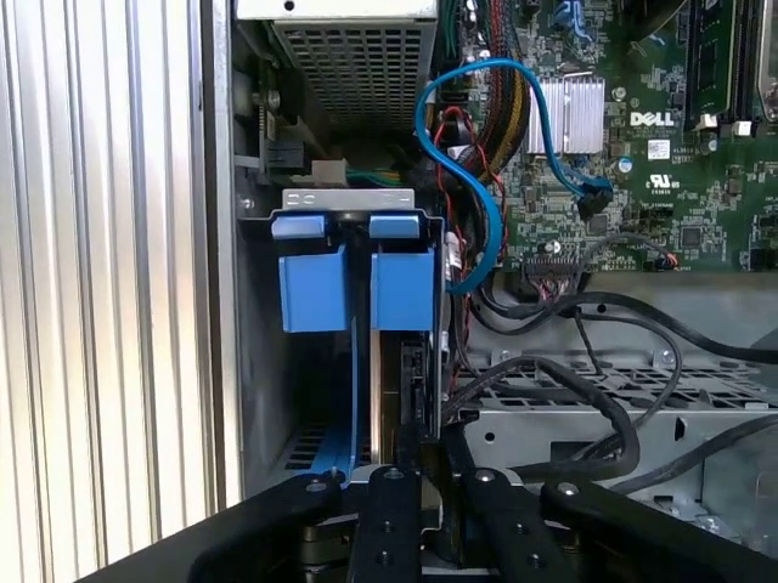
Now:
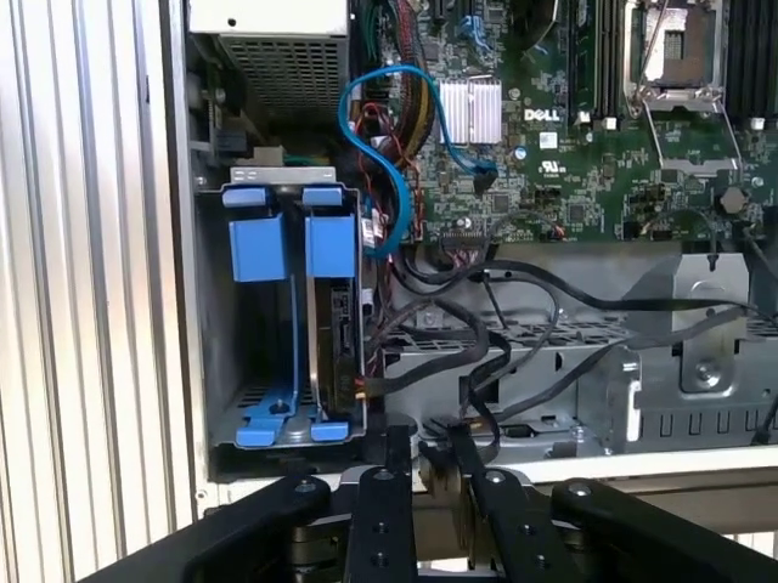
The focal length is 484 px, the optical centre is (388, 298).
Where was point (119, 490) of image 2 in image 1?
[158, 530]
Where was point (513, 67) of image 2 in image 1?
[618, 62]
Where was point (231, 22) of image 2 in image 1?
[288, 5]
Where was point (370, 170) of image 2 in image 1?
[448, 187]
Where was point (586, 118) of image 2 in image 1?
[712, 122]
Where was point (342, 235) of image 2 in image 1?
[418, 276]
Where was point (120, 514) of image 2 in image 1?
hidden
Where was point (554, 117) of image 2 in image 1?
[668, 121]
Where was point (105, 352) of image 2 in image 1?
[147, 381]
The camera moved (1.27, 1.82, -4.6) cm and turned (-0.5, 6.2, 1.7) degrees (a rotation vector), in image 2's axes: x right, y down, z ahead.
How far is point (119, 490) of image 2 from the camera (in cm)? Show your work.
Same point in image 1: (158, 530)
Lens distortion: small
Without the rotation = (158, 530) rotated by (0.5, -6.2, -1.7) degrees = (99, 546)
Disparity in y = 546 - 490 = 56 px
Pixels from centre = 546 - 298 = 248 px
Depth = (focal length * move down - pixels from centre * move ahead) / disparity = (484 * 1.82 - 248 * (-4.6)) / 56 = (880.88 - (-1140.8)) / 56 = 2021.68 / 56 = 36.1 cm
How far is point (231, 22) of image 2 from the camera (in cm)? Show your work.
Same point in image 1: (288, 5)
Lens distortion: small
Without the rotation = (288, 5) rotated by (0.5, -6.2, -1.7) degrees = (222, -6)
Disparity in y = -6 - 22 = -28 px
Pixels from centre = -6 - 298 = -304 px
Depth = (focal length * move down - pixels from centre * move ahead) / disparity = (484 * 1.82 - (-304) * (-4.6)) / (-28) = (880.88 - 1398.4) / (-28) = -517.52 / (-28) = 18.5 cm
